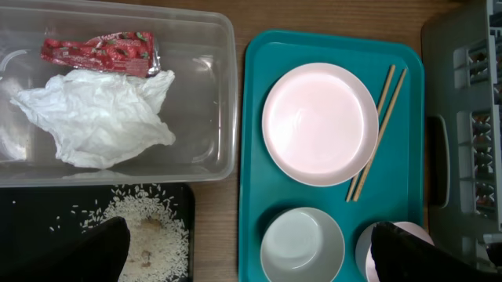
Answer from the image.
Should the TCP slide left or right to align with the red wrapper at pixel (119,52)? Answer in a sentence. In the photo, the red wrapper at pixel (119,52) is found to the left of the gripper.
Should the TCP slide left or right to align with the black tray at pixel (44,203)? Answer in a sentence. In the photo, the black tray at pixel (44,203) is found to the left of the gripper.
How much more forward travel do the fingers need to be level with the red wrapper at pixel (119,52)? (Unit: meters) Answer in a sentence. The along-axis distance from the fingertips to the red wrapper at pixel (119,52) works out to 0.267 m.
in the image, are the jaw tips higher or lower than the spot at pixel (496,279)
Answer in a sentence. In the image, the jaw tips appear higher than the spot at pixel (496,279).
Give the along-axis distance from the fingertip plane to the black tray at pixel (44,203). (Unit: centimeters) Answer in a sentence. The approach depth from the fingertips to the black tray at pixel (44,203) is about 19.4 cm.
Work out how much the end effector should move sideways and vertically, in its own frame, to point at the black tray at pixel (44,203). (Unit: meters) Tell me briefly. Shift 0.276 m to the left and 0.150 m down.
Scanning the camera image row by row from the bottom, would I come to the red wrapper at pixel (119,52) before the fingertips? No.
